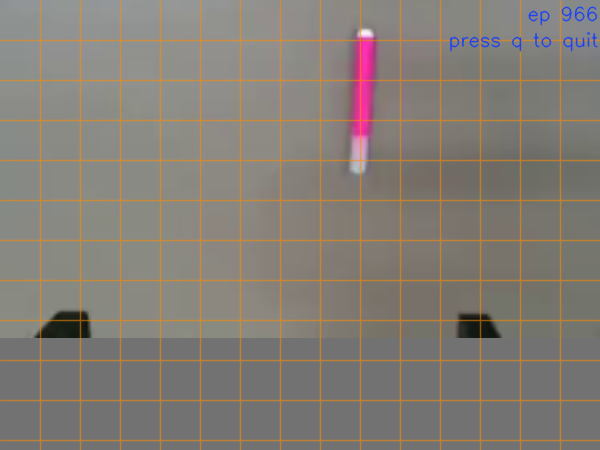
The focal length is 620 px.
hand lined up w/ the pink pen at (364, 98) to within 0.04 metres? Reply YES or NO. NO
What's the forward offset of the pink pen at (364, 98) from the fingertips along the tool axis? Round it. 0.43 metres
